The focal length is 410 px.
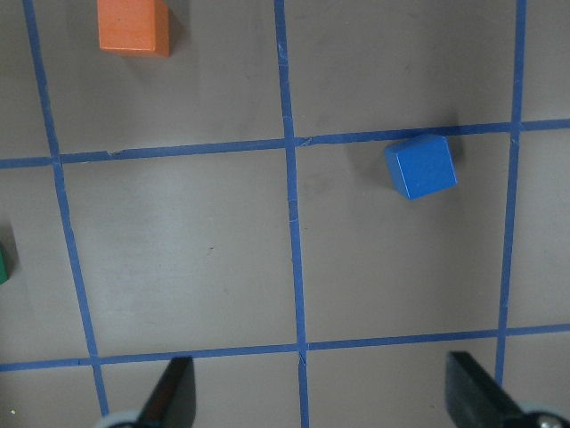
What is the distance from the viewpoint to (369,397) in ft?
1.656

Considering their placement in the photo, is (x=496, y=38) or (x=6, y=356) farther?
(x=6, y=356)

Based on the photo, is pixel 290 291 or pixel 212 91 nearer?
pixel 212 91

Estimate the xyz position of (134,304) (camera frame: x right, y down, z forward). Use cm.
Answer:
(-17.8, 10.6, 47.0)

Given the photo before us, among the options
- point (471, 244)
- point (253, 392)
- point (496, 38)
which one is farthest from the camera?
point (253, 392)

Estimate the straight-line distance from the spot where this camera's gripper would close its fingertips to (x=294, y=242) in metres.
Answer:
0.298

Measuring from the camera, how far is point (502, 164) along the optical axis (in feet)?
1.444

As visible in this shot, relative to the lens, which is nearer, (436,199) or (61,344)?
(436,199)

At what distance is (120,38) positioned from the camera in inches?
14.13

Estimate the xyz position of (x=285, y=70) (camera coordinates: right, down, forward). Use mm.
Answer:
(-5, -141, 414)

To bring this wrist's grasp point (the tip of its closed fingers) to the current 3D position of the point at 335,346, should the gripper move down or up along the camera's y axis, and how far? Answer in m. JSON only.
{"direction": "down", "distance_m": 0.100}

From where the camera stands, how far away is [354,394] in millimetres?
503

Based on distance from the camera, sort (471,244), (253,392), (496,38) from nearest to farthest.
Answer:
(496,38) < (471,244) < (253,392)

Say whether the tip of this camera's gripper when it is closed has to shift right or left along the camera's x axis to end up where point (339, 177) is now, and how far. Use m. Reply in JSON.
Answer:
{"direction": "right", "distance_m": 0.042}

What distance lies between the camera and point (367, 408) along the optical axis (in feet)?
1.668

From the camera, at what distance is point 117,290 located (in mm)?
465

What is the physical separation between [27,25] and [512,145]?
507 mm

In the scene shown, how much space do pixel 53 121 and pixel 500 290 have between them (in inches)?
20.49

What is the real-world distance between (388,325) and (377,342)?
0.025 meters

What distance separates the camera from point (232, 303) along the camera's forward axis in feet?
1.549

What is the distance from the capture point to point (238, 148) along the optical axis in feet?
1.413

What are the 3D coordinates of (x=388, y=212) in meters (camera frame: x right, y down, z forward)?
(0.108, 0.002, 0.450)

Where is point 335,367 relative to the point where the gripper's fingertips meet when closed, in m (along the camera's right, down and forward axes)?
(0.043, 0.128, 0.335)

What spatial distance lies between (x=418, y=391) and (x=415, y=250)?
18.4 centimetres

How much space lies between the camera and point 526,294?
18.77 inches

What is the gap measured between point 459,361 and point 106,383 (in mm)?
479

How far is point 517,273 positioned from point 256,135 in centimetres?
33.3
